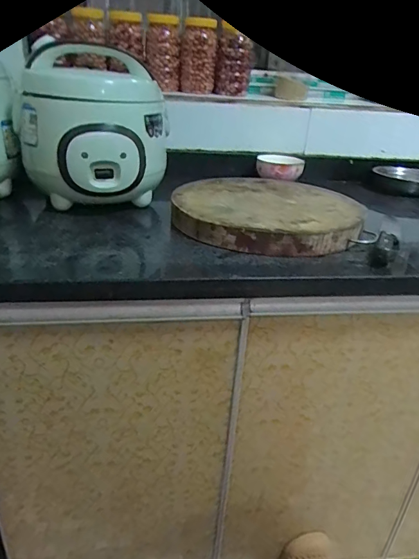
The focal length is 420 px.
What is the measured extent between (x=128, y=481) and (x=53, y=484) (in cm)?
12.8

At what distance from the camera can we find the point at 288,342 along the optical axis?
0.652 meters

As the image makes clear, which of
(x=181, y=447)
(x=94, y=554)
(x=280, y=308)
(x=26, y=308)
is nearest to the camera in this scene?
(x=26, y=308)

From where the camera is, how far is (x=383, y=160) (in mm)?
1018

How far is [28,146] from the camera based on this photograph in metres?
0.702

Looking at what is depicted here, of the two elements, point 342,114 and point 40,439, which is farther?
point 342,114

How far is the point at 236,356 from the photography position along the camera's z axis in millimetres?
643

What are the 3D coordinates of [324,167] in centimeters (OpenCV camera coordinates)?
(28.4, -27.8, 104.4)

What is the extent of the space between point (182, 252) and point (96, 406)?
0.273 m

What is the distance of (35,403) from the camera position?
0.635 m

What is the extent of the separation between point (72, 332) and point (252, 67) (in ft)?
2.408

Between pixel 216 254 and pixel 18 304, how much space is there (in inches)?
10.78

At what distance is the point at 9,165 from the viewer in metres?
0.689

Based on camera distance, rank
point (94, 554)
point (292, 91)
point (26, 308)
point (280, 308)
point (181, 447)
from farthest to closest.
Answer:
point (292, 91), point (94, 554), point (181, 447), point (280, 308), point (26, 308)

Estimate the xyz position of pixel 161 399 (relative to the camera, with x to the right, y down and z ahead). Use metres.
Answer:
(-0.076, 0.190, 0.664)

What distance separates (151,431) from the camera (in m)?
0.692

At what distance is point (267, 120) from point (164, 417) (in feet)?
2.274

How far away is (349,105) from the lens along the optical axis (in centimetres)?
102.3

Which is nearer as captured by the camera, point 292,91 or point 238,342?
point 238,342

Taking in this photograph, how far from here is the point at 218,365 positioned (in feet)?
2.132

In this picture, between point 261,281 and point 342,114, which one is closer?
point 261,281

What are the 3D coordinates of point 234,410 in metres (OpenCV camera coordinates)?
(0.041, 0.218, 0.699)

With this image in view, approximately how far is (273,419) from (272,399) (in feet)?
0.164
